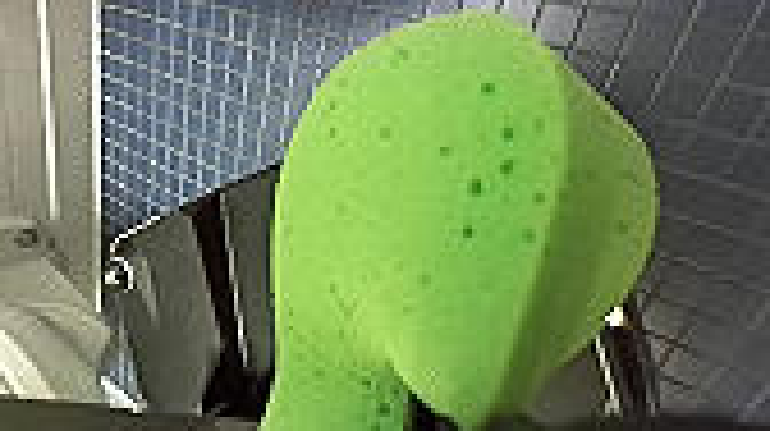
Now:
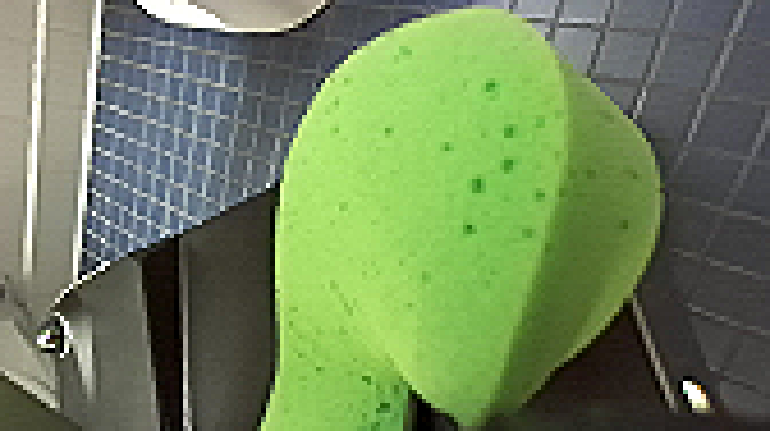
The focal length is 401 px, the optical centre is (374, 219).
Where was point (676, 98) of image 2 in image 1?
[640, 73]
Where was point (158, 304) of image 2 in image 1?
[208, 250]
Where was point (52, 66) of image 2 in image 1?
[55, 12]
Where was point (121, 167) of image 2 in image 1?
[134, 116]
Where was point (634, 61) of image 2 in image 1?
[609, 39]
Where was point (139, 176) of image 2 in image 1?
[153, 126]
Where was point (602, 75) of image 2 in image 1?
[582, 50]
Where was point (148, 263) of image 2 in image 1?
[196, 216]
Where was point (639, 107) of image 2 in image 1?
[610, 80]
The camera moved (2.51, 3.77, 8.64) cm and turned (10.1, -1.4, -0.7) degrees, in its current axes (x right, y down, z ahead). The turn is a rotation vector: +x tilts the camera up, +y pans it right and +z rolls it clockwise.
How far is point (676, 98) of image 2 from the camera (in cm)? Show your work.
In image 1: (640, 73)
Lens distortion: small
With the camera's turn undone = (640, 73) rotated by (-10.1, 1.4, 0.7) degrees = (643, 150)
Parallax in y = 150 − 98 = 52 px
Pixels from centre = 150 − 219 = -69 px
Depth = (focal length × move down − pixels from centre × move ahead) / parallax = (401 × 3.77 − (-69) × 8.64) / 52 = (1511.77 − (-596.16)) / 52 = 2107.93 / 52 = 40.5 cm
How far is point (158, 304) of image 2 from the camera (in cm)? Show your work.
In image 1: (208, 250)
Lens distortion: small
With the camera's turn undone = (208, 250) rotated by (-10.1, 1.4, 0.7) degrees = (214, 320)
Parallax in x = 214 − 158 = 56 px
Pixels from centre = 214 − 374 = -160 px
Depth = (focal length × move right − pixels from centre × move ahead) / parallax = (401 × 2.51 − (-160) × 8.64) / 56 = (1006.51 − (-1382.4)) / 56 = 2388.91 / 56 = 42.7 cm
